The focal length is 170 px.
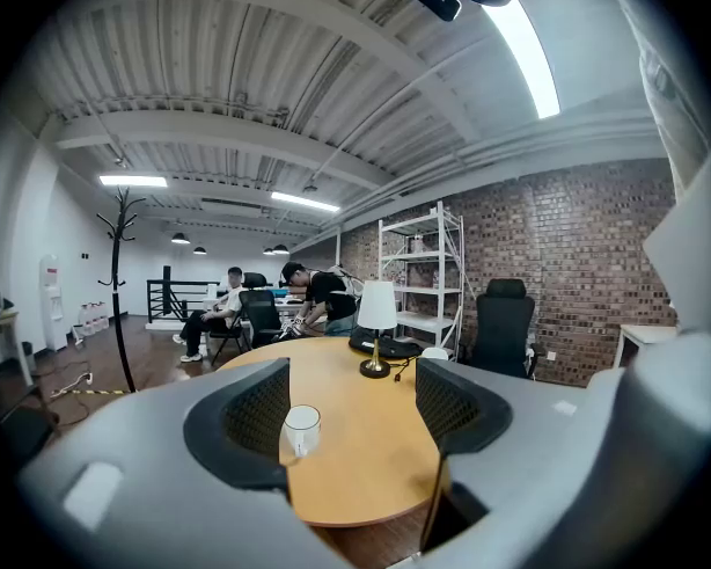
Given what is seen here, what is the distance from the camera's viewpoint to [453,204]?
2047mm

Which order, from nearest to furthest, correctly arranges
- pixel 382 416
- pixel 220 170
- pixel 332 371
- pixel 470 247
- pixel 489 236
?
pixel 382 416 → pixel 332 371 → pixel 489 236 → pixel 470 247 → pixel 220 170

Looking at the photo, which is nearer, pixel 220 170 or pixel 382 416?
pixel 382 416

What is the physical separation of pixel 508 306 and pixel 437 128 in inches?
80.93

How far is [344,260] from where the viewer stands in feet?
13.569

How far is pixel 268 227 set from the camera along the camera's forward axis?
443.9cm

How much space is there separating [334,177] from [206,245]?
406.6 centimetres

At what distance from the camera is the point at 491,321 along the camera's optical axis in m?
1.252

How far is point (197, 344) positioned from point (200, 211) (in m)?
3.835

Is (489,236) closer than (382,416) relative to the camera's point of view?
No

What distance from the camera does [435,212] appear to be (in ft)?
5.556

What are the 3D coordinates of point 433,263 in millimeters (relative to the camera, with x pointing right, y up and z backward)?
(1117, 293, -2356)

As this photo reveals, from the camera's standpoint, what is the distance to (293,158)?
1743 mm

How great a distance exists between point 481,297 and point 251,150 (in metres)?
2.830

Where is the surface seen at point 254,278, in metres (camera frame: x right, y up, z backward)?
(-1.101, 0.058, -1.725)

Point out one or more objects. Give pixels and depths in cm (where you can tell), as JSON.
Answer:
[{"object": "white mug", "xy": [300, 429], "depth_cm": 26.7}, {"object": "round wooden table", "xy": [361, 450]}]

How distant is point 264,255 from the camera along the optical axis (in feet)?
15.977

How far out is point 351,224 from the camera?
395.6 centimetres
